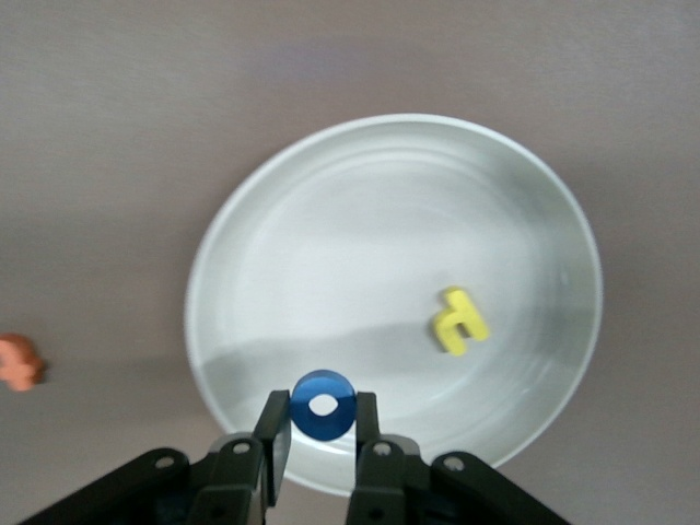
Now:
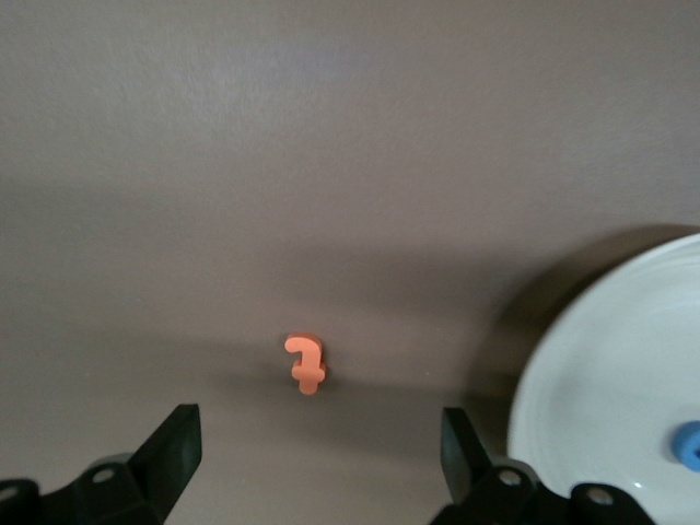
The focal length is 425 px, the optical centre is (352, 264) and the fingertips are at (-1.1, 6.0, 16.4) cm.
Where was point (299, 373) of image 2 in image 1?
[6, 373]
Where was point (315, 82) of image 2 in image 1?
out of view
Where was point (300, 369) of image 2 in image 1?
[6, 369]
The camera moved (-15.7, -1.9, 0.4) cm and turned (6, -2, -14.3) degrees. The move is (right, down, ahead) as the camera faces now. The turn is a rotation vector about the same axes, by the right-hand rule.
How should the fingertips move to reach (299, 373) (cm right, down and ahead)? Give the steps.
In image 1: (6, 373)
Lens distortion: small
Without the rotation = (6, 373) rotated by (-6, 2, 14.3) degrees = (1, 330)
Parallax in x = 1 - 299 = -298 px
Pixels from centre = 1 - 352 = -351 px
Depth = (focal length * move right - pixels from centre * move ahead) / parallax = (425 * (-15.7) - (-351) * 0.4) / (-298) = (-6672.5 - (-140.4)) / (-298) = -6532.1 / (-298) = 21.9 cm
Right of the camera = (x - centre x) * depth / focal length = (299 - 352) * 21.9 / 425 = -2.7 cm
Down from the camera = (y - centre y) * depth / focal length = (373 - 264) * 21.9 / 425 = 5.6 cm
From the fingertips = (right, down, depth) - fingertips = (-2.7, 5.6, 21.9) - (-1.1, 6.0, 16.4) = (-1.6, -0.4, 5.5) cm
If I closed now, would that point be between the fingertips? no
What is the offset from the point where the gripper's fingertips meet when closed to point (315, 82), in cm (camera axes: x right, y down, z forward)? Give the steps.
In image 1: out of view, so can't triangulate
Depth by eye: about 19.2 cm
Right of the camera = (x - centre x) * depth / focal length = (315 - 352) * 19.2 / 425 = -1.7 cm
Down from the camera = (y - centre y) * depth / focal length = (82 - 264) * 19.2 / 425 = -8.2 cm
From the fingertips = (right, down, depth) - fingertips = (-1.7, -8.2, 19.2) - (-1.1, 6.0, 16.4) = (-0.6, -14.2, 2.8) cm
If I closed now, would that point be between the fingertips? no
